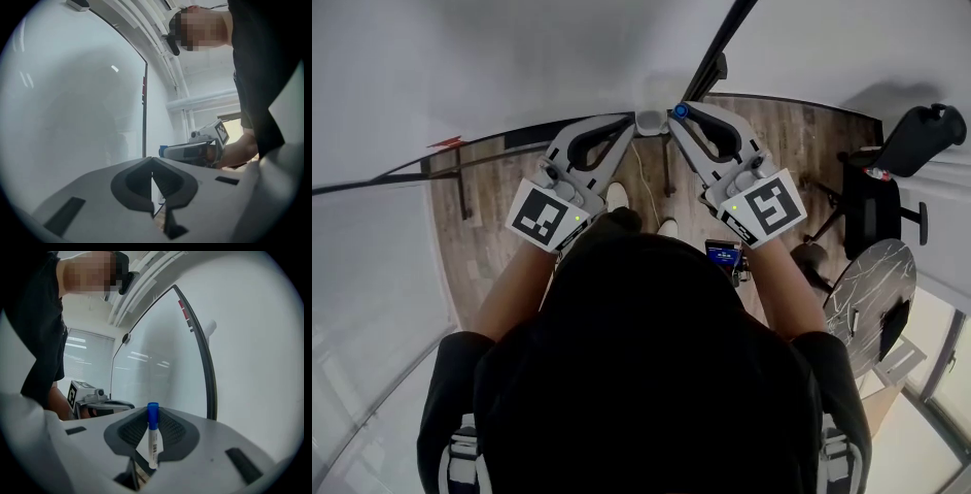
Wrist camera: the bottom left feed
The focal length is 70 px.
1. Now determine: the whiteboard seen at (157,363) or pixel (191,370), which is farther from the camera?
The whiteboard seen at (157,363)
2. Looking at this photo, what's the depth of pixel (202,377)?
About 0.14 m
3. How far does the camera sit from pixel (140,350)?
About 0.38 m
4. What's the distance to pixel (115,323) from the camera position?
About 1.48 m
